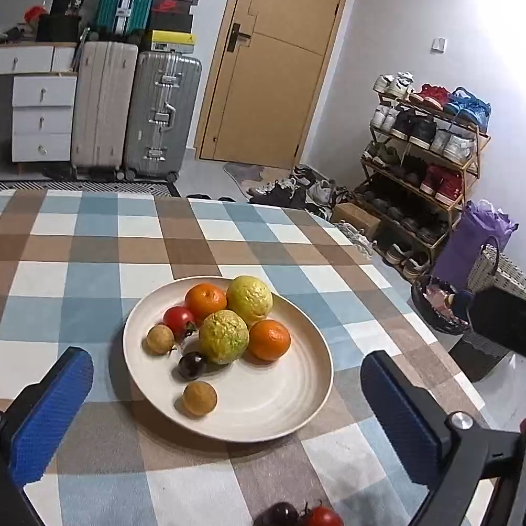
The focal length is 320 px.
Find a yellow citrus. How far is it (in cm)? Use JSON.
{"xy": [249, 299], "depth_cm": 32.3}
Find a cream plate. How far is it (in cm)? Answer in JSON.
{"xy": [308, 401], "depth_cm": 26.8}
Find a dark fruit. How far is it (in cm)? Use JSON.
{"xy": [275, 518], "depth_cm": 16.3}
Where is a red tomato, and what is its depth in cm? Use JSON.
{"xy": [322, 525], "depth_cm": 15.6}
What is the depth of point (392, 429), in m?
0.08
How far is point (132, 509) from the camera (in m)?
0.16
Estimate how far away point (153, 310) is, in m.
0.32
